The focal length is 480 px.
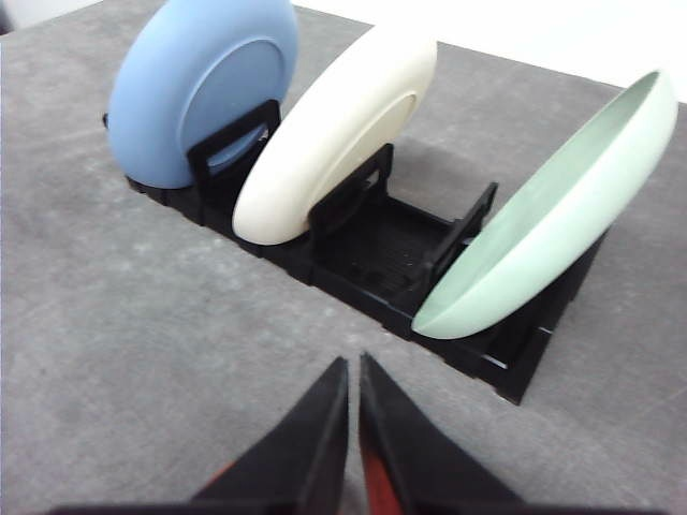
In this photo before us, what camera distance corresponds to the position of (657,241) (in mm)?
421

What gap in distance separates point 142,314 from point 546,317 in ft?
0.93

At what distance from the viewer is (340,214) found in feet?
1.33

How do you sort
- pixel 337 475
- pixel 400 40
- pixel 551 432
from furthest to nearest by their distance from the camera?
pixel 551 432 > pixel 400 40 > pixel 337 475

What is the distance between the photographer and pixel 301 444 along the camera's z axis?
8.2 cm

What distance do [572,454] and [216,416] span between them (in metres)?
0.22

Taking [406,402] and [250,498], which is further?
[406,402]

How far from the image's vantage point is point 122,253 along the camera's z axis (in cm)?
41.3

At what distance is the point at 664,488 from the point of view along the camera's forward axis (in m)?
0.28

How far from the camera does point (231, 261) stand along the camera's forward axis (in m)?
0.41

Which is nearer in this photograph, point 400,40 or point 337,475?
point 337,475

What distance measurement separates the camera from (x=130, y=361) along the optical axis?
339mm

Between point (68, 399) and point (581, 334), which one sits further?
point (581, 334)

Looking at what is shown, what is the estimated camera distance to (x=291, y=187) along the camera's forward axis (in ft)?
0.97

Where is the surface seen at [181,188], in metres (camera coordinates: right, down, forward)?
(-0.152, -0.060, 0.433)

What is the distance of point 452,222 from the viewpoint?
42.4 cm

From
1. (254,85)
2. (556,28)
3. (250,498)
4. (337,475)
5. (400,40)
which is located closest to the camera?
(250,498)

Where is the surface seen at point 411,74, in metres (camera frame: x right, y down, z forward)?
(0.037, -0.113, 0.303)

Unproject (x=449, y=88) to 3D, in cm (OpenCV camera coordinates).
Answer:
(12.2, -21.2, 61.6)

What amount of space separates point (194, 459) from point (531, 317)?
0.22 meters

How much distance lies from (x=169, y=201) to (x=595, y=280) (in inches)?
14.76

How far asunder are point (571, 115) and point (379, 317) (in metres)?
0.38

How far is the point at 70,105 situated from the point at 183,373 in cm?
42.9
